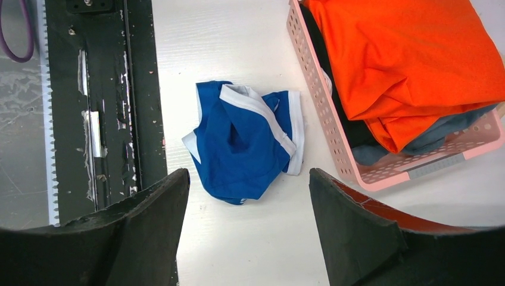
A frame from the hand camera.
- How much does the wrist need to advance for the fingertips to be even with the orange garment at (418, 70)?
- 189 millimetres.
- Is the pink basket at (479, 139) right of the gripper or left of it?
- Right.
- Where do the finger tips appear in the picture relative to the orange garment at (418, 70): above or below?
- Below.
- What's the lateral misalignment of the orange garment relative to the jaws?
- Right by 208 millimetres.
